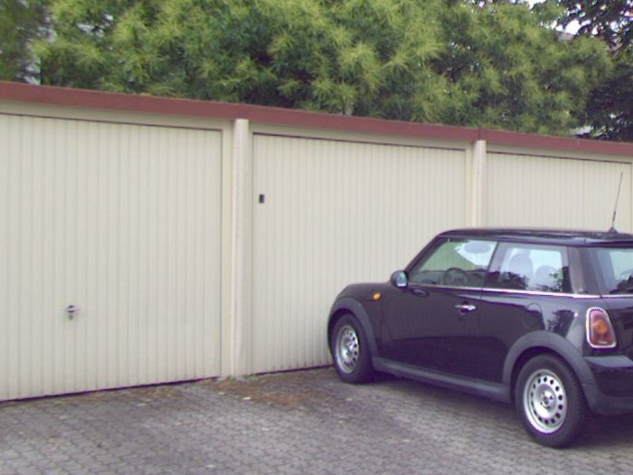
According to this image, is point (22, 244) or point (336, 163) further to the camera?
point (336, 163)

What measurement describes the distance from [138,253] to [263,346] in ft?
4.72

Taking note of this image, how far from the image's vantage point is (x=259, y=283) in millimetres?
8488

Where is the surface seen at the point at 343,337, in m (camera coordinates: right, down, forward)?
(0.26, 0.86, 8.22)

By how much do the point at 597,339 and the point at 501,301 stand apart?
832 millimetres

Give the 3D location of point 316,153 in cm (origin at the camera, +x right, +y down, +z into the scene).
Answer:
(2, -78, 878)

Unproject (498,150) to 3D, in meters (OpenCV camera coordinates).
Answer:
(2.08, -0.95, 10.01)

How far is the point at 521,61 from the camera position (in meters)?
13.7

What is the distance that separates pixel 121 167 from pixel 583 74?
34.7 feet

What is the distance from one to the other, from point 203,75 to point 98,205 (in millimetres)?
3916

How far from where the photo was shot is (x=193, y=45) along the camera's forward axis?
11.3 metres

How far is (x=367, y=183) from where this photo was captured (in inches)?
356

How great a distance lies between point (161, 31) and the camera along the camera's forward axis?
11.4 m

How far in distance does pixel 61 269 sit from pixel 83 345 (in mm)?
632

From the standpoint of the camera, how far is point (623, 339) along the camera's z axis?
585 cm

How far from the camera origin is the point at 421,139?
941cm

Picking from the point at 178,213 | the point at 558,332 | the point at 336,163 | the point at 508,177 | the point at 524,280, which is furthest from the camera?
the point at 508,177

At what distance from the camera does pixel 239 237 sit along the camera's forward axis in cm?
826

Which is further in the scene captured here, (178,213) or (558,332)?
(178,213)

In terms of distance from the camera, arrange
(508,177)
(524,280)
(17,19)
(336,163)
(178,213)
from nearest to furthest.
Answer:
(524,280) < (178,213) < (336,163) < (508,177) < (17,19)

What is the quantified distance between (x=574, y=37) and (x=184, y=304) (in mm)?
9797

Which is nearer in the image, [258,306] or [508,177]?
[258,306]

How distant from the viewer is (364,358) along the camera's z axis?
7.80 m
